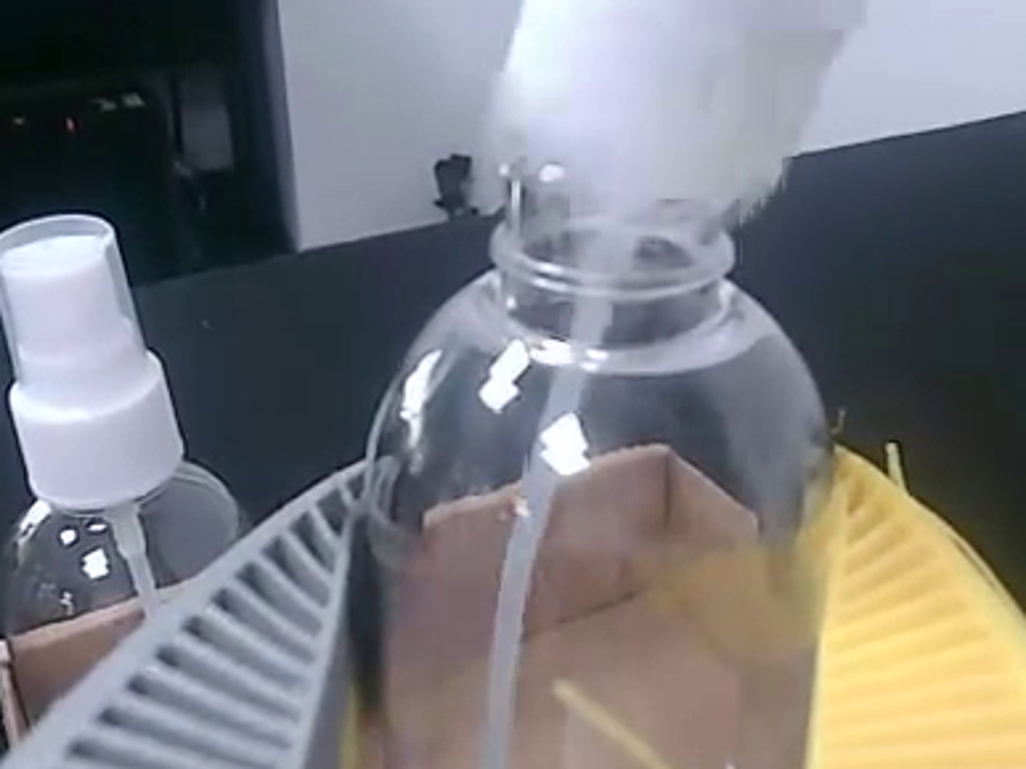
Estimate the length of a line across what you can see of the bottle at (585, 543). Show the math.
Physical size ≈ 4.2 cm
Edge pixels: (356, 543), (825, 543)
Size in the image = 825 - 356 = 469 px
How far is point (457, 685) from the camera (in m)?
0.103
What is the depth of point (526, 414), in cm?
9.9
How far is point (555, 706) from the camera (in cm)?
10.1
